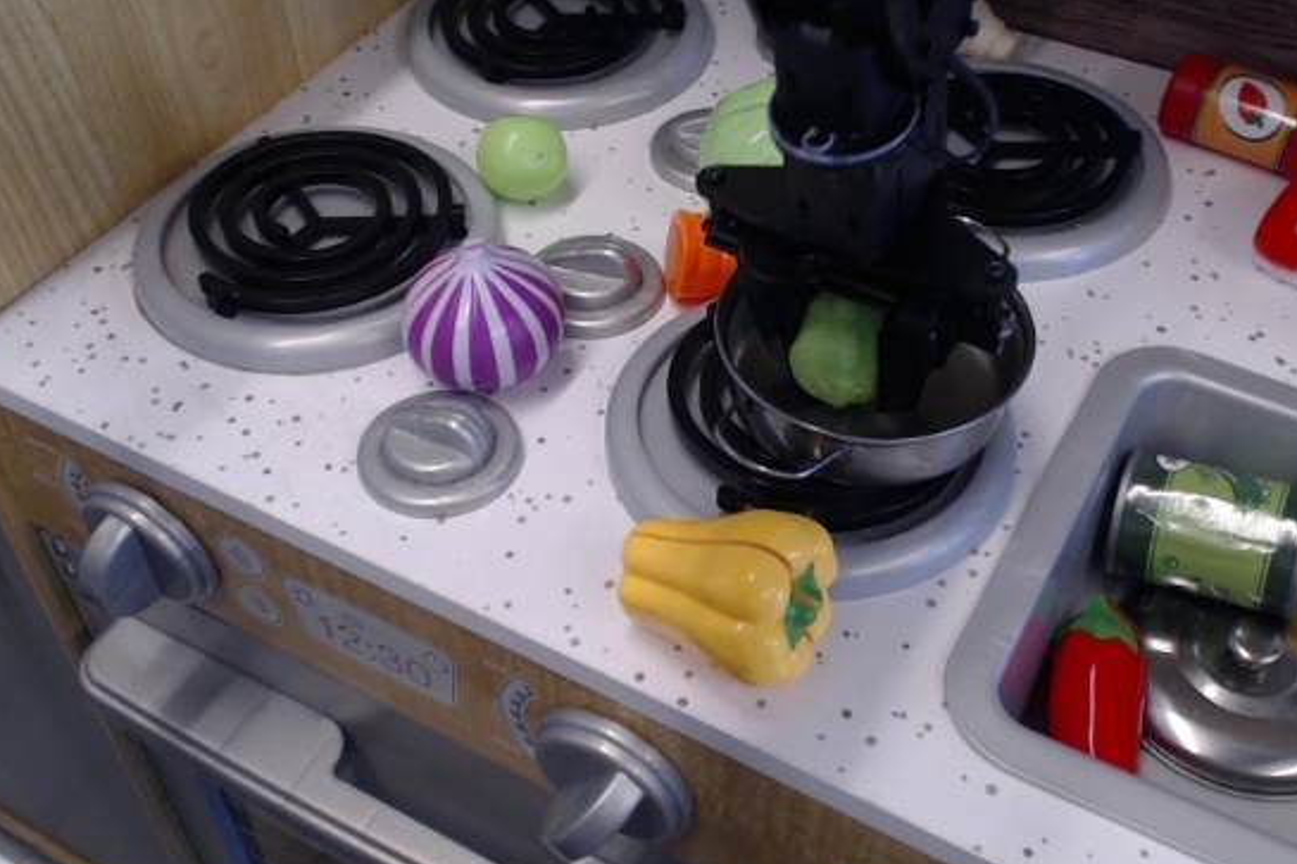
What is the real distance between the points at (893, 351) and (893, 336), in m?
0.007
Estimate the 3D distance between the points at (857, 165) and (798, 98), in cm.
2.3
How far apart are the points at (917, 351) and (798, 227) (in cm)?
5.0
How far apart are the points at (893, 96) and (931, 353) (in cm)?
8.4
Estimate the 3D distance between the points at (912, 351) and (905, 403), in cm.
2.9
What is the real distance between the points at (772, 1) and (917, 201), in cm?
8.1
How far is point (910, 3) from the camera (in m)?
0.34
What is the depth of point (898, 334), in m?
0.42
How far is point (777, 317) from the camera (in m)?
0.45
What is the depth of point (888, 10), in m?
0.33
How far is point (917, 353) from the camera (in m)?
0.42
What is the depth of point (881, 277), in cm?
42.8
